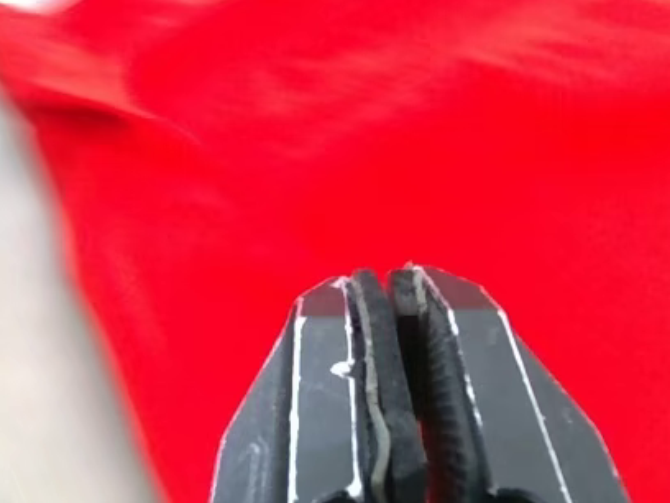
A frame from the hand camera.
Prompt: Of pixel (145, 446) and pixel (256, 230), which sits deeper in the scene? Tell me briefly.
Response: Probably pixel (256, 230).

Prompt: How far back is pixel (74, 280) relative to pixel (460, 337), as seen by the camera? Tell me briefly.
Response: Just about 0.162m.

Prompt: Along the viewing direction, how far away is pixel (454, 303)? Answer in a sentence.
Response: The camera is 0.077m from pixel (454, 303).

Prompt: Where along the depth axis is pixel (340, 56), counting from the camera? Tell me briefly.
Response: Looks like 0.271m.

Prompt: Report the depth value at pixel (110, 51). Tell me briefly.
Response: About 0.297m from the camera.

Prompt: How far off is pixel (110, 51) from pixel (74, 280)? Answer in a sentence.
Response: It comes to 0.123m.

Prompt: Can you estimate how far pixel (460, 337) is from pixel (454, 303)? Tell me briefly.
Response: Roughly 0.007m in a straight line.

